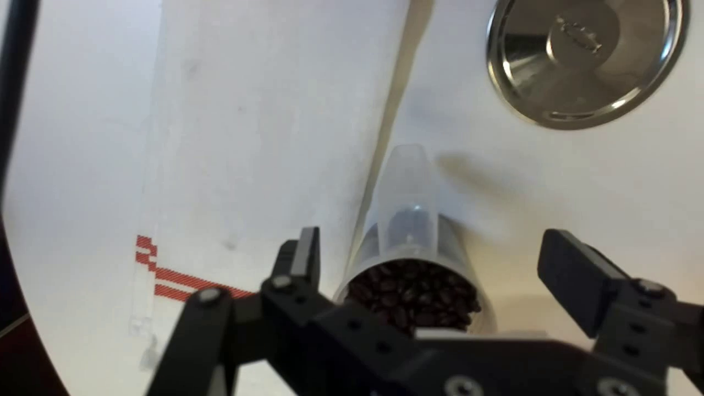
Question: Estimate the depth separation of the point at (33, 302) relative to the point at (591, 99). I need it in metres. Roughly is fine.
Answer: 0.13 meters

Question: Estimate the depth separation of the point at (534, 97) relative to the point at (190, 337). I need it in metres. Roughly is fine.
Answer: 0.14 meters

Question: So how far is the point at (534, 97) from the point at (539, 128) in metres? Roughly is fine.
Answer: 0.02 meters

Question: Is it the point at (127, 290) or the point at (539, 128) that's closer to the camera?
Answer: the point at (539, 128)

Question: Estimate the distance that separates the point at (190, 337) and the point at (205, 243). I need it in metres. Roughly is fine.
Answer: 0.22 meters

